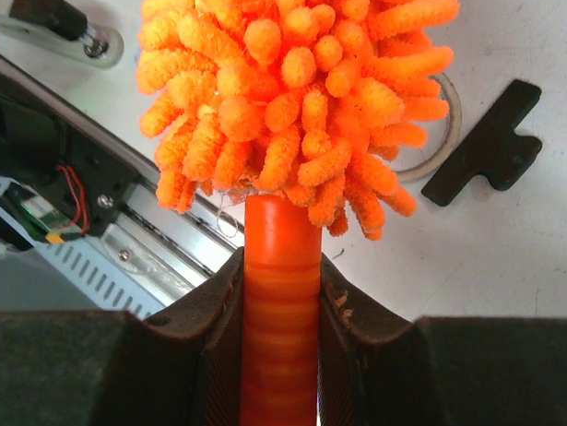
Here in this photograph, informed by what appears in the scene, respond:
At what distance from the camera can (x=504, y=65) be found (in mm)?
253

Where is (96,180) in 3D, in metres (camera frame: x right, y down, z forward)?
(-0.165, -0.029, 0.321)

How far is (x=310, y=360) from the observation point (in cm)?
10.8

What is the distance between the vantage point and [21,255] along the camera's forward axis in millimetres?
347

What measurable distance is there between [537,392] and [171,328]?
59 millimetres

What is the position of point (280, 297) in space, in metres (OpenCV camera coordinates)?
(-0.001, 0.024, 0.106)

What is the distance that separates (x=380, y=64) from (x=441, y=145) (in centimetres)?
17.8

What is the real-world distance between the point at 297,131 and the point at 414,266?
0.196 metres

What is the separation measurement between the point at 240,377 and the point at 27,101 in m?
0.368

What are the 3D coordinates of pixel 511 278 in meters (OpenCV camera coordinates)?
(0.154, 0.044, 0.243)

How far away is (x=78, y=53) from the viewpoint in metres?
0.338

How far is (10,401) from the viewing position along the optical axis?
0.030 metres

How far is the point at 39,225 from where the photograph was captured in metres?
0.343

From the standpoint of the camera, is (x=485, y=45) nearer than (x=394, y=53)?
No

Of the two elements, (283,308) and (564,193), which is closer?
(283,308)

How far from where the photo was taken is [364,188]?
0.351 feet

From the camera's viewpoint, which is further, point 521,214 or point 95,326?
point 521,214

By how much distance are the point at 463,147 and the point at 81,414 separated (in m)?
0.269

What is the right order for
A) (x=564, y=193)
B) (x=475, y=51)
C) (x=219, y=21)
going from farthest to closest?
(x=475, y=51), (x=564, y=193), (x=219, y=21)

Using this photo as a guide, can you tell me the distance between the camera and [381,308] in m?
0.088

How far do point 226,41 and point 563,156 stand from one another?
251 millimetres

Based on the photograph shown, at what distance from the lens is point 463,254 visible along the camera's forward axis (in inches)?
9.90

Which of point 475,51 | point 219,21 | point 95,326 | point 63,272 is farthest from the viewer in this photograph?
point 63,272
